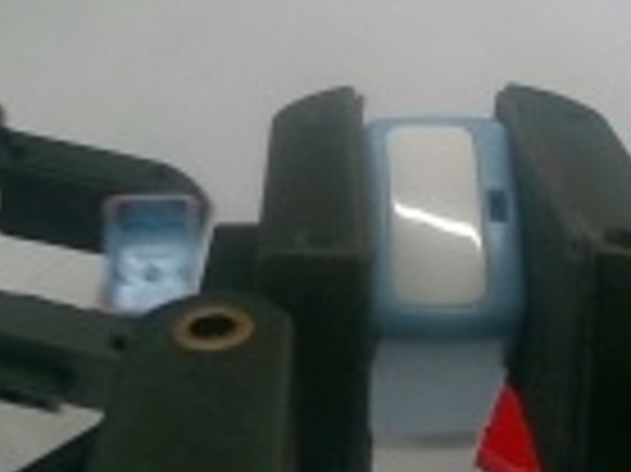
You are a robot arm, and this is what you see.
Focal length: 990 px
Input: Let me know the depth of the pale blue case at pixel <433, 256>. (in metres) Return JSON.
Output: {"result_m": 0.088}
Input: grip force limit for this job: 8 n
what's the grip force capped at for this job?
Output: it's capped at 8 n.
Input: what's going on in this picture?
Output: dark gripper jaws are on either side of a light blue object with a shiny pale panel, with a smaller bluish piece off to the left and a bit of red near the bottom, all against a pale background.
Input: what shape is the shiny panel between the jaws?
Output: it's a tall rectangle with rounded corners.
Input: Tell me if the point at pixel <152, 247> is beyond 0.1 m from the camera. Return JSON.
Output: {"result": true}
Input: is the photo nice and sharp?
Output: no, it's pretty blurry and low-res.
